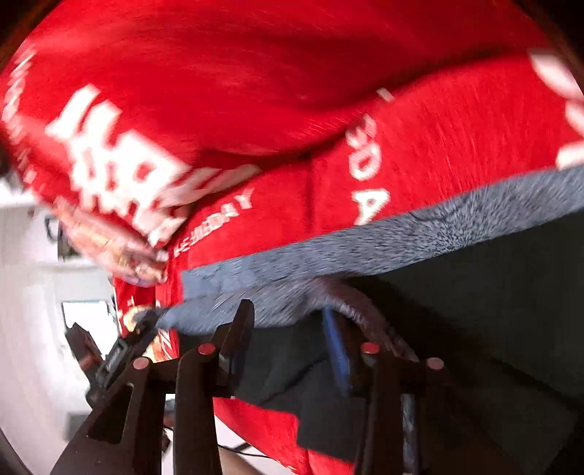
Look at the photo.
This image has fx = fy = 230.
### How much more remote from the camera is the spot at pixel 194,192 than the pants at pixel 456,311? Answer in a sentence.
The distance from the camera to the spot at pixel 194,192 minus the distance to the pants at pixel 456,311 comes out to 16.9 centimetres.

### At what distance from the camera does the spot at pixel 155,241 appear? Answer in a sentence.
The estimated depth of the spot at pixel 155,241 from the camera is 45.2 centimetres.

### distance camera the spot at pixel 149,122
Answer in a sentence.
The camera sees the spot at pixel 149,122 at a depth of 16.2 centimetres.

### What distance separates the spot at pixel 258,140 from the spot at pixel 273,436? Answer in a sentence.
distance from the spot at pixel 258,140 to the spot at pixel 273,436 is roughly 37.7 centimetres

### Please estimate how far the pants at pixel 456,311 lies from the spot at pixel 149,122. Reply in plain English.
Straight-line distance, the pants at pixel 456,311 to the spot at pixel 149,122: 29.4 centimetres.

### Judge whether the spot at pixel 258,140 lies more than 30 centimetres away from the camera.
nope

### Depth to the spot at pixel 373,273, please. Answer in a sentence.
The spot at pixel 373,273 sits 15.4 centimetres from the camera.

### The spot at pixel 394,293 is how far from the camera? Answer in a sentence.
Along the camera's viewing axis, the spot at pixel 394,293 is 14.0 centimetres out.

